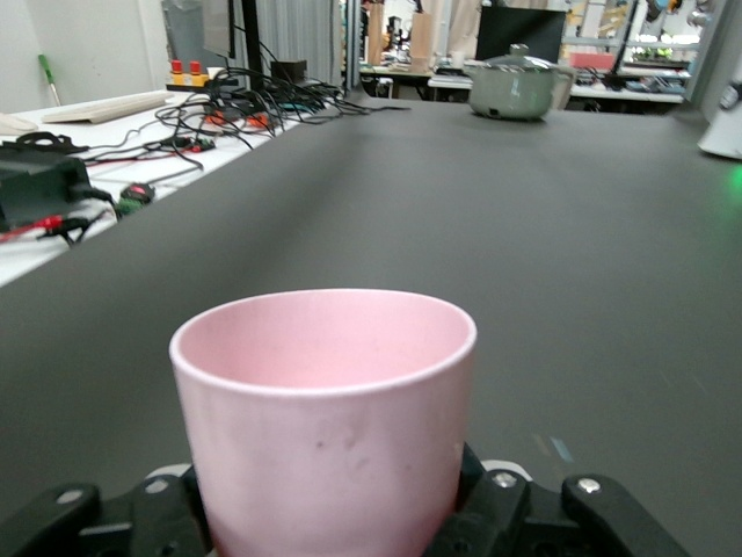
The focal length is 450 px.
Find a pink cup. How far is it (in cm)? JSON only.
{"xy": [326, 397], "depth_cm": 7.8}
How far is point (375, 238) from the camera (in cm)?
49.0
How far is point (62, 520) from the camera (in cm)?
10.0
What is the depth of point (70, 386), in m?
0.27
